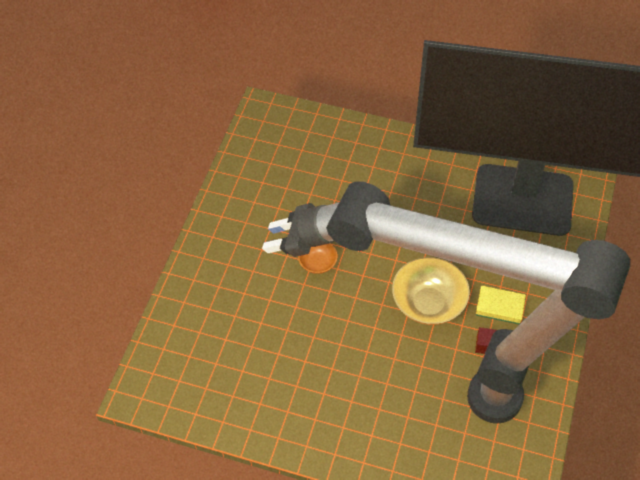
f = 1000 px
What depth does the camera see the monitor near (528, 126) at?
The monitor near (528, 126) sits about 6.7 ft away.
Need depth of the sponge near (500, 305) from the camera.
That's 6.9 ft.
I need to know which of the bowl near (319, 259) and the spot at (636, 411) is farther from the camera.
The spot at (636, 411) is further away.
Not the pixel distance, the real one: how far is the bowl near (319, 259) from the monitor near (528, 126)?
About 1.7 ft apart.
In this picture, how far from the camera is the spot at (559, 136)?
Looks like 6.8 ft.
